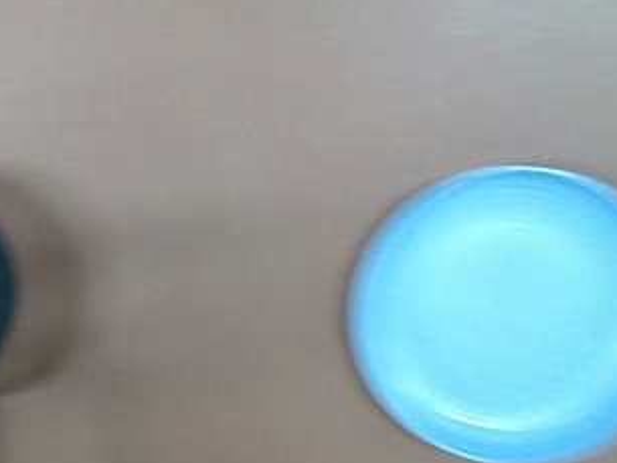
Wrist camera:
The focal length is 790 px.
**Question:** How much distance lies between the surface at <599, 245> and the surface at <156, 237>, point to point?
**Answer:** roughly 29.2 centimeters

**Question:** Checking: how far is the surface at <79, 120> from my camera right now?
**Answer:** roughly 53.8 centimeters

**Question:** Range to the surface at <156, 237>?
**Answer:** roughly 55.0 centimeters

